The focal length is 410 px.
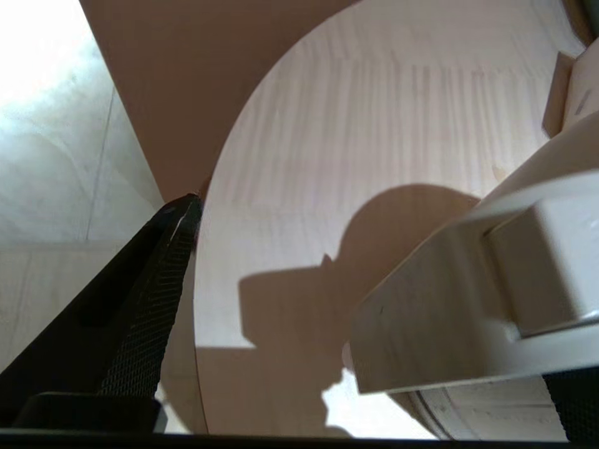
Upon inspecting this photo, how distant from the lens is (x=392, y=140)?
29.5 cm

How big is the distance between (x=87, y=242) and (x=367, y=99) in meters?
0.97

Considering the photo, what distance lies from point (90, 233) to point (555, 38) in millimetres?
1066

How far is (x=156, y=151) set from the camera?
676 mm

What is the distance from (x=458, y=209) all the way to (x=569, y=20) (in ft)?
0.84

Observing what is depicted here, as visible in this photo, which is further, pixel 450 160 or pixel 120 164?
pixel 120 164

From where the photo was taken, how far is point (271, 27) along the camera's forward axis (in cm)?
44.6

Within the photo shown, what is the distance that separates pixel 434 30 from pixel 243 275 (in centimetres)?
27.9

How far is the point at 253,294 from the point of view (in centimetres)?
23.6

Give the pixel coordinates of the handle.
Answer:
(473,299)

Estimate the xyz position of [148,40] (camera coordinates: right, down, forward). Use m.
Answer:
(-0.169, -0.207, 0.461)

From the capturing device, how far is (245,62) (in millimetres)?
493

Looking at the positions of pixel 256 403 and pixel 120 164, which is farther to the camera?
pixel 120 164

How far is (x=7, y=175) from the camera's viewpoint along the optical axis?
1.11 metres

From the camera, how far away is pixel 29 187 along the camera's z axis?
1104mm

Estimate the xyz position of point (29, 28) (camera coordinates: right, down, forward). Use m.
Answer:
(-0.855, -0.621, 1.309)

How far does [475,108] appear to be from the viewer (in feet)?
1.05
